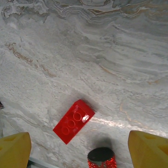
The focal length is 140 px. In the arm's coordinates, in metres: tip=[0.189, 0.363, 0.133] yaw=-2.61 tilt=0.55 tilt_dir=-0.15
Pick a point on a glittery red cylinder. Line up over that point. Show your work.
Glittery red cylinder: pixel (102, 160)
Where the gripper would land: (114, 102)
Gap right in the picture ≈ -0.008 m
Gap up in the picture ≈ -0.069 m
Picture right, in the arm's axes = (cos(yaw), sin(yaw)) = (cos(-2.61), sin(-2.61)) = (-0.862, -0.507)
Picture up, in the arm's axes = (-sin(yaw), cos(yaw)) = (0.507, -0.862)
Move = gap right · picture right + gap up · picture up = -0.008 · (-0.862, -0.507) + (-0.069) · (0.507, -0.862) = (-0.028, 0.064) m
Target = tip + move = (0.189, 0.363) + (-0.028, 0.064) = (0.161, 0.427) m
Distance to move = √((-0.028)² + 0.064²) = 0.070 m
Already lined up (within 0.02 m)? 0.070 ≥ 0.02, so no
